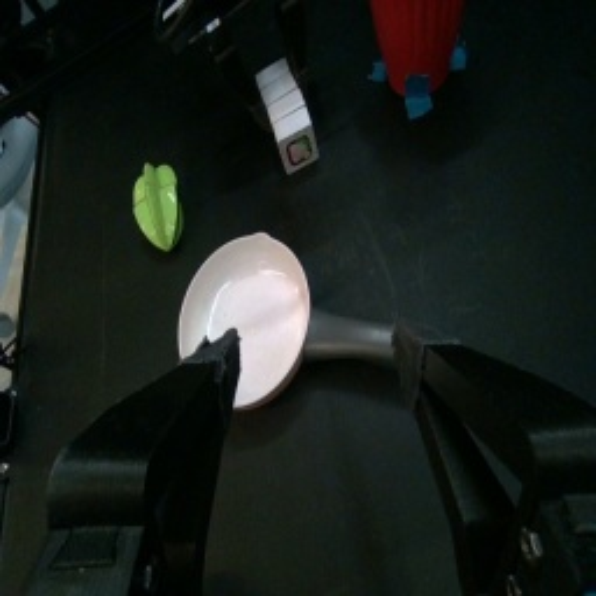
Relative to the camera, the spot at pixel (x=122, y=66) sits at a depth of 54.9 cm.
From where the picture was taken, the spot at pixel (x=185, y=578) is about 9.7 cm away.
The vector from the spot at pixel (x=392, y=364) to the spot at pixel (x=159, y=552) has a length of 21.6 cm.
